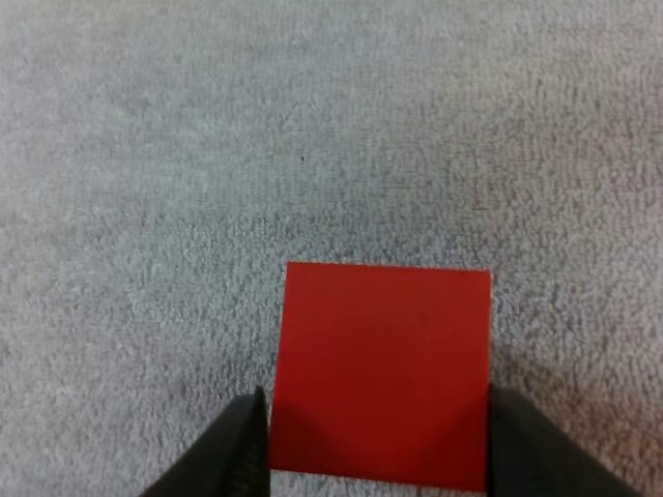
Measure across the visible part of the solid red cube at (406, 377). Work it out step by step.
True size ≈ 3.9 cm
Edge pixels: (277, 371), (488, 381)
Apparent size = √((488 − 277)² + (381 − 371)²) = 211 px
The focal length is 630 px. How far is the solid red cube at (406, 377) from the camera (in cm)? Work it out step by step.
Depth = focal length × true size / apparent size = 630 × 3.9 / 211 = 11.6 cm
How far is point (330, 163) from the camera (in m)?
0.222
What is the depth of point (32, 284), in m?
0.237
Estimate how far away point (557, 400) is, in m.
0.180
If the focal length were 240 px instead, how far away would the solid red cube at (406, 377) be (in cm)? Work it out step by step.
Depth = focal length × true size / apparent size = 240 × 3.9 / 211 = 4.4 cm
